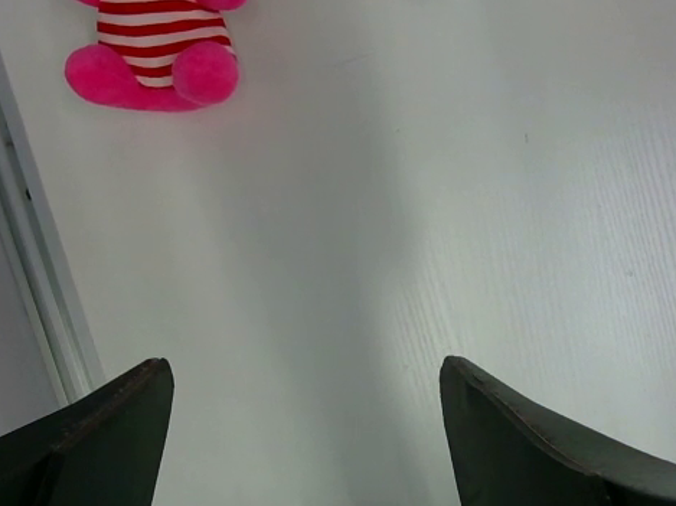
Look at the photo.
Prompt: From the fingertips, how far forward (along the gripper axis) is the pink doll at (163,55)? Round it. Reply in plain English.
Response: Counting only the direction the gripper points, the pink doll at (163,55) is ahead of the jaw tips by 26 cm.

Prompt: left/right distance from the fingertips to the pink doll at (163,55)
Round it. Reply in plain English.
Response: I need to move sideways to line up with the pink doll at (163,55), and the move is 9 cm left.

